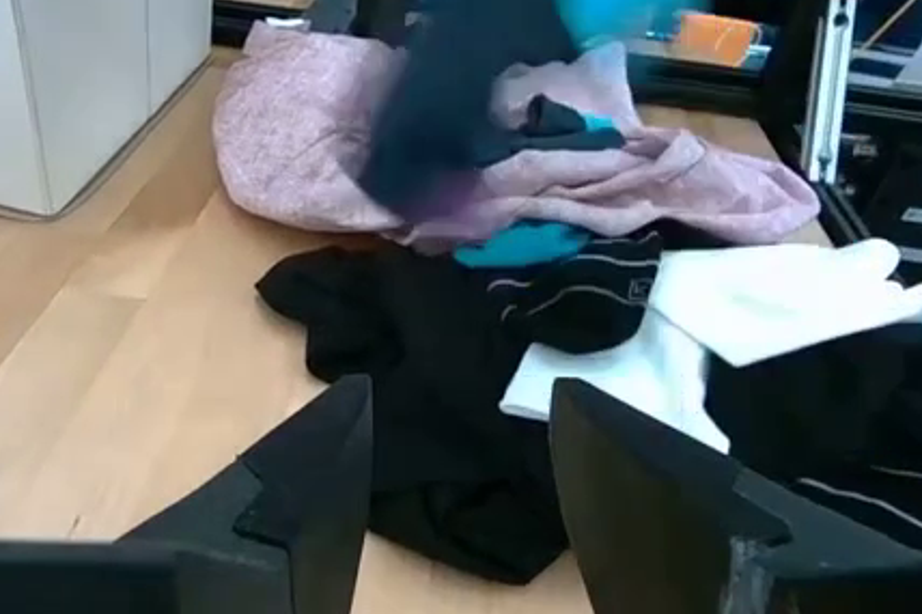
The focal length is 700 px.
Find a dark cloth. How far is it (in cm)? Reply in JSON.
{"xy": [879, 401], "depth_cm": 27.0}
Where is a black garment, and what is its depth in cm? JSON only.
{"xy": [397, 313], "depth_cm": 34.1}
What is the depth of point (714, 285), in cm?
29.6
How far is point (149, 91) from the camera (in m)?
0.526
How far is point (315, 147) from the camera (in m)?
0.457
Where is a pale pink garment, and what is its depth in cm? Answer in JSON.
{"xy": [306, 87], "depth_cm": 50.9}
